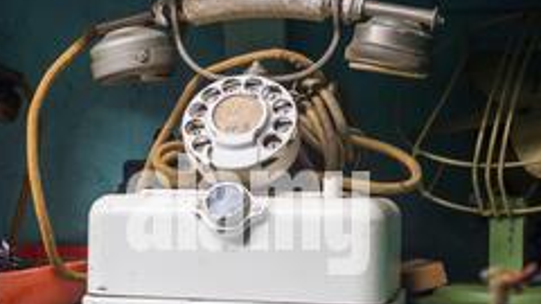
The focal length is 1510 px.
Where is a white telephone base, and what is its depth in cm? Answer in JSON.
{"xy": [246, 262], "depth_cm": 99.1}
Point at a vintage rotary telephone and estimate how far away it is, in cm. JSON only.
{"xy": [249, 167], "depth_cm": 103.2}
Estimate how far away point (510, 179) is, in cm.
113.6
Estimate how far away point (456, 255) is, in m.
1.302
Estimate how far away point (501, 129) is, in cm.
113.2
